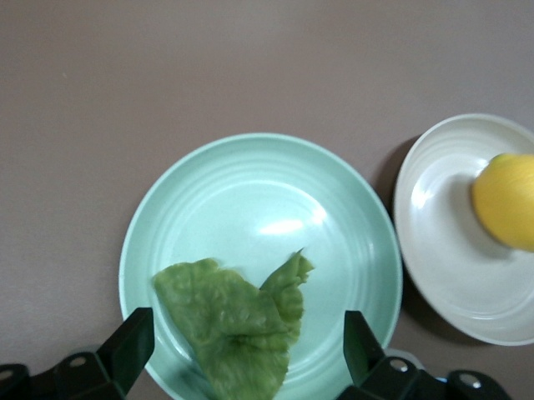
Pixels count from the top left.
[request] Along the approach vector, what's the offset from the TCP to the mint green plate at column 251, row 199 (inches)?
[reply] Looks like 3.8 inches.
[request] how much up/down does the arm need to go, in the gripper's frame, to face the lemon at column 503, row 187 straight on
Use inches.
[reply] Move 2.6 inches up.
[request] What forward advance puts the fingertips level with the lemon at column 503, row 187 (inches)?
[reply] 4.3 inches.
[request] Is the lemon at column 503, row 187 found on the right side of the jaws from the camera's view?
[reply] Yep.
[request] in gripper frame, up/down to the mint green plate at column 251, row 199 (inches)?
[reply] Roughly 2.3 inches up.
